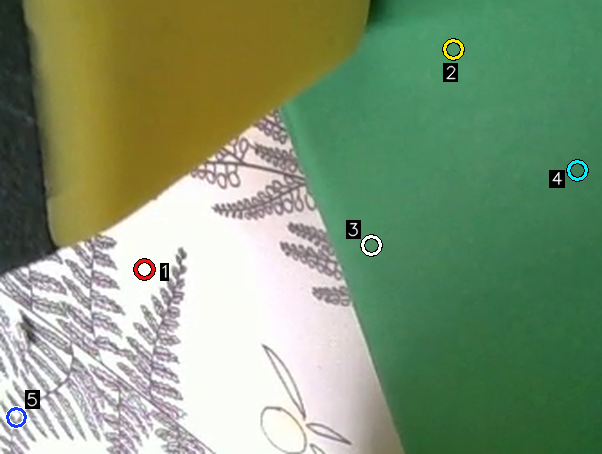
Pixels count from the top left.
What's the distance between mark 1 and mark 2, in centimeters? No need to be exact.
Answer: 6 cm.
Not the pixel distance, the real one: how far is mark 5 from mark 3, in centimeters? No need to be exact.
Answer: 11 cm.
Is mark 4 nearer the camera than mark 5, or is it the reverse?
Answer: Mark 4.
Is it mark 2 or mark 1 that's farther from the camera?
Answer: Mark 1.
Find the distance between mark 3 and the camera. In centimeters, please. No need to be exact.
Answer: 8 cm.
